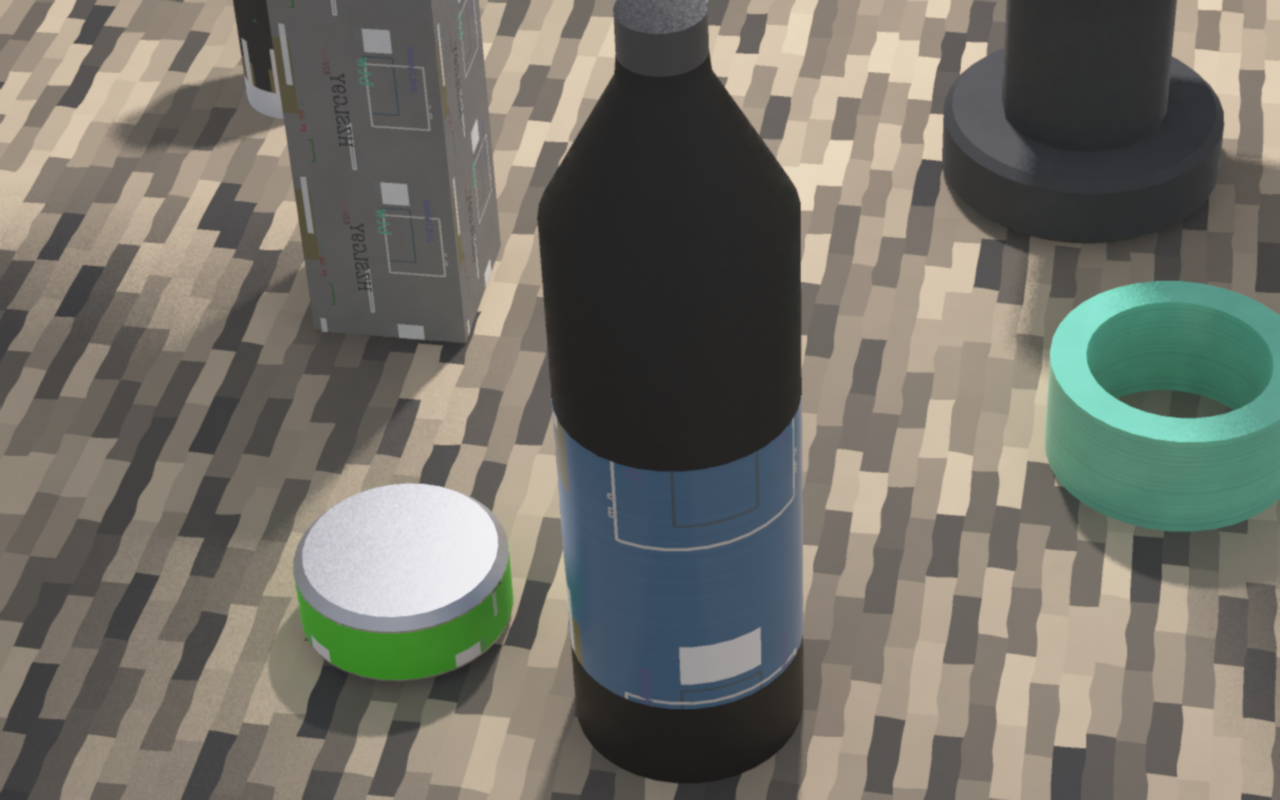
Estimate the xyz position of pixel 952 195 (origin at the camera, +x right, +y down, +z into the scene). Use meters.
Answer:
(0.148, -0.097, 1.340)

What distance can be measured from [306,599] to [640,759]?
148 millimetres

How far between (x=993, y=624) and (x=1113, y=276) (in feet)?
0.77

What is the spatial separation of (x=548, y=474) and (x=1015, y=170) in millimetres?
268

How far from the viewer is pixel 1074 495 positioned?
1173 millimetres

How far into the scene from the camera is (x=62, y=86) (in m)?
1.44

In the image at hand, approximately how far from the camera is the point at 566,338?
0.95 meters

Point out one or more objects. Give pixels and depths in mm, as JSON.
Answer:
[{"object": "can", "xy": [404, 582], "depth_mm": 1099}, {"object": "bottle", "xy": [677, 412], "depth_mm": 944}]

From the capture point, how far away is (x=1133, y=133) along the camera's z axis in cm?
130.1

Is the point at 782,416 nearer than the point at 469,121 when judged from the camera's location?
Yes

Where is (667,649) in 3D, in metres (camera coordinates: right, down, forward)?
(0.010, 0.089, 1.015)

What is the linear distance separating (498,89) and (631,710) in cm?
47.4

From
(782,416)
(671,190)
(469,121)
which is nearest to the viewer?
(671,190)

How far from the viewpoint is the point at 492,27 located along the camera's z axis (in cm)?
147.0

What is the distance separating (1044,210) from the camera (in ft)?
4.25

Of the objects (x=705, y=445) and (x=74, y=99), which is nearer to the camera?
(x=705, y=445)

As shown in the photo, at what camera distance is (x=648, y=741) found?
1.05 meters

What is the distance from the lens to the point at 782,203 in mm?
929
